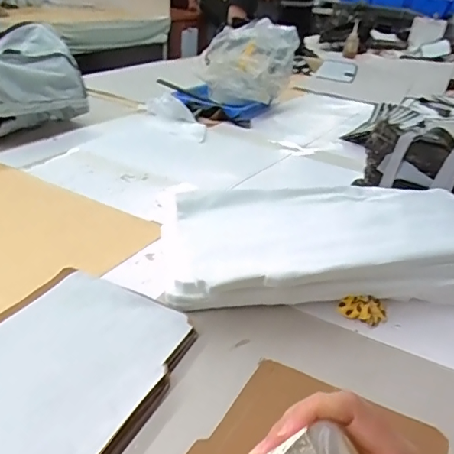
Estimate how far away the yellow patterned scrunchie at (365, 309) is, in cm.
54.1
